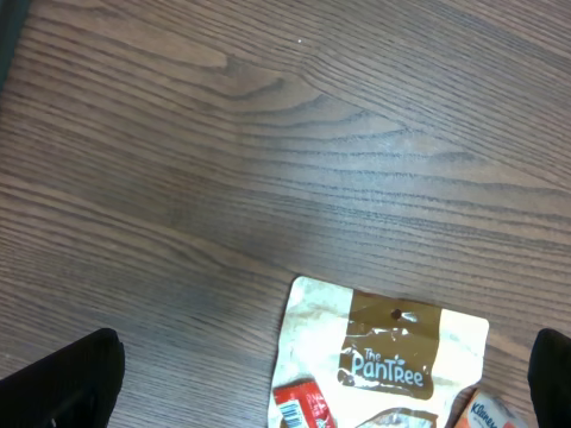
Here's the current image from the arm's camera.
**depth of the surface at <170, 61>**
It's about 0.260 metres away.

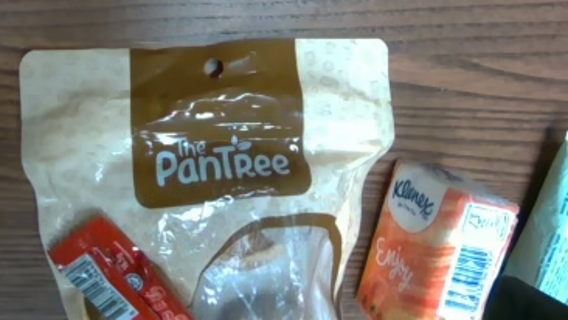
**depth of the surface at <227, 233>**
It's about 0.204 metres away.

